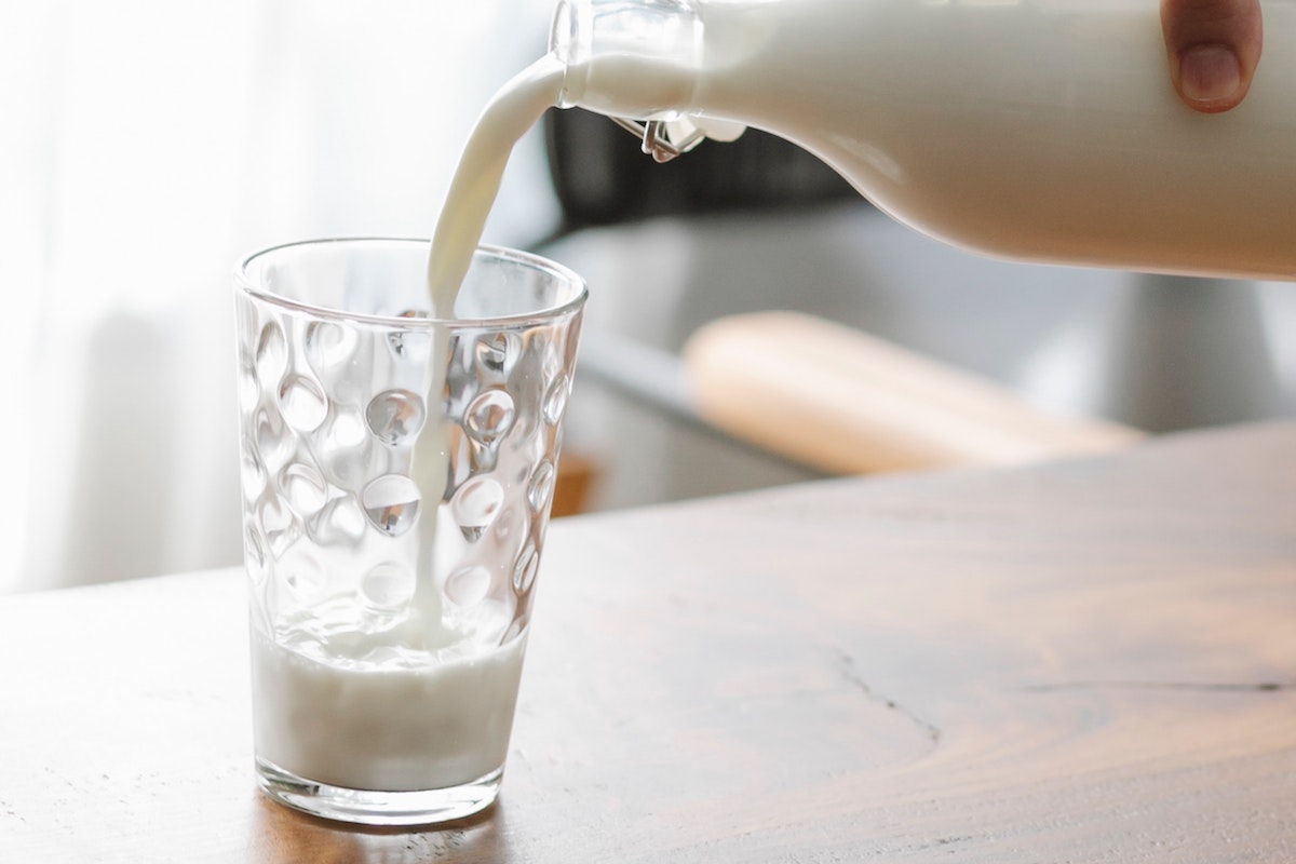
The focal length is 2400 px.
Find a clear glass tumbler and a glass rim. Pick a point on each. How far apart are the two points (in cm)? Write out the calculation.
Clear glass tumbler: at (395, 514), depth ≈ 54.3 cm
Glass rim: at (419, 322), depth ≈ 52.2 cm
Gap across the image ≈ 4.3 cm
Depth gap = 54.3 - 52.2 = 2.1 cm
Distance = √(gap across the image² + depth gap²) = √(4.3² + 2.1²) = 4.8 cm
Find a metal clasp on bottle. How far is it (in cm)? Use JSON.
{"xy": [661, 137], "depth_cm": 58.7}
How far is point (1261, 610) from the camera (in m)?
0.731
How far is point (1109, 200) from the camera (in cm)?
57.2
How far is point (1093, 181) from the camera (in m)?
0.570
